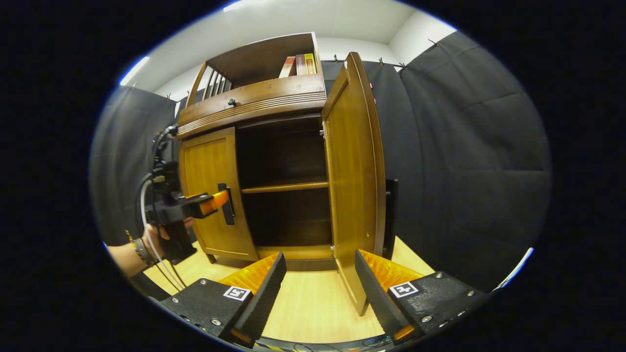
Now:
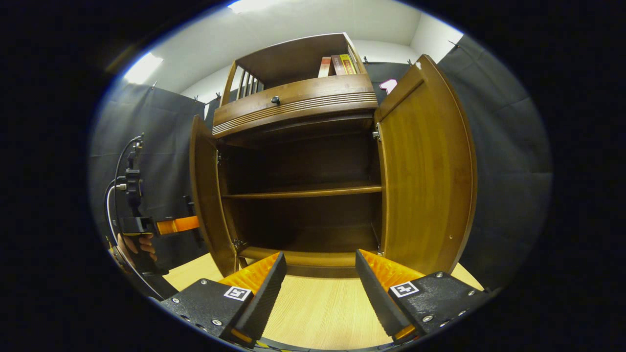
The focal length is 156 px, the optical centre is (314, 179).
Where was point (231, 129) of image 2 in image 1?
[193, 130]
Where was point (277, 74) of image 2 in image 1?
[244, 73]
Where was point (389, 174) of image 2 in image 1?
[331, 170]
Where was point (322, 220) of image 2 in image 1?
[283, 215]
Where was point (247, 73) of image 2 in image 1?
[216, 73]
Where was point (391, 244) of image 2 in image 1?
[338, 237]
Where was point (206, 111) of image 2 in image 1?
[176, 109]
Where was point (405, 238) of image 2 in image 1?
[344, 232]
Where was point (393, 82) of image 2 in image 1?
hidden
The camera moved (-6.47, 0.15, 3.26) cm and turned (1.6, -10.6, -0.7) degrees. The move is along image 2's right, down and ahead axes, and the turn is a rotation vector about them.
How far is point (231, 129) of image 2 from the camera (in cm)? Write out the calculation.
Match in image 1: (193, 130)
Lens distortion: too large to triangulate
Depth ≈ 46.6 cm
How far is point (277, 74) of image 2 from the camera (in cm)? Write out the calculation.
Match in image 1: (244, 73)
Lens distortion: too large to triangulate
Depth ≈ 78.0 cm
